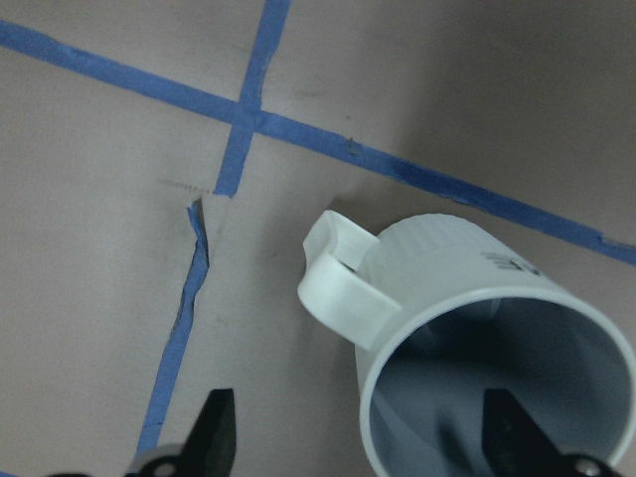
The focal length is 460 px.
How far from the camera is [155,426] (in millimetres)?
252

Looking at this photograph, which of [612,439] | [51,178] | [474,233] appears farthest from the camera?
[51,178]

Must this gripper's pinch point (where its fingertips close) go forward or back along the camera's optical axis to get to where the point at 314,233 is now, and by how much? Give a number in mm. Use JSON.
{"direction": "forward", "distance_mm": 54}

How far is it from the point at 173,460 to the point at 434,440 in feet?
0.371

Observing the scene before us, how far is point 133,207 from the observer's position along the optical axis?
216mm

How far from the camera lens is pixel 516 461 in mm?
122

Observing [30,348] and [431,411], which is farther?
[30,348]

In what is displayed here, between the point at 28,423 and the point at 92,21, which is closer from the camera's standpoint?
the point at 92,21

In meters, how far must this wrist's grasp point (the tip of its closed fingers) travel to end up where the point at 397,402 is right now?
0.043

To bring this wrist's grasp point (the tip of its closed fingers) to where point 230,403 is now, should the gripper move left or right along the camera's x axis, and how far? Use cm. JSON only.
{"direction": "left", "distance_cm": 4.0}

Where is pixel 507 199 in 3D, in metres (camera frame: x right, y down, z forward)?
(0.087, -0.019, 0.216)

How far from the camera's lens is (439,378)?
0.718 ft

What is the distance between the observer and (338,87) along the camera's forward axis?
0.660 ft

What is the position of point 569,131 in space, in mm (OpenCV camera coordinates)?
(112, -49, 207)

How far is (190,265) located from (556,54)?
0.191m

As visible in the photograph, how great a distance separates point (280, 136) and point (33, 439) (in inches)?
8.53

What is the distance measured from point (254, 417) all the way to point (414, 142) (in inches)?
6.57

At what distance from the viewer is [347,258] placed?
21.1 cm

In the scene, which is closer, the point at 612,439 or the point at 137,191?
the point at 612,439

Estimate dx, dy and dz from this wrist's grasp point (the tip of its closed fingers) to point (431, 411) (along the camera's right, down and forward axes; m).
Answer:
(0.036, 0.017, 0.039)

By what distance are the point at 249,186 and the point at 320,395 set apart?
118 mm

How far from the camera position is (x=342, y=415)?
251mm

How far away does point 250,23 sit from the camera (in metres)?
0.193

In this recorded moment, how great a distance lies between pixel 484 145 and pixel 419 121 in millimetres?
32

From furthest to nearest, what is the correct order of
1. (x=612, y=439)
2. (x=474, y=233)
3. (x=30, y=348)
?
(x=30, y=348) > (x=474, y=233) > (x=612, y=439)

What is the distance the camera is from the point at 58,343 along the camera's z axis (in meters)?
0.237

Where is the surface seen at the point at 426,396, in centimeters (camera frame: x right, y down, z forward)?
(4.8, 7.0, 20.9)
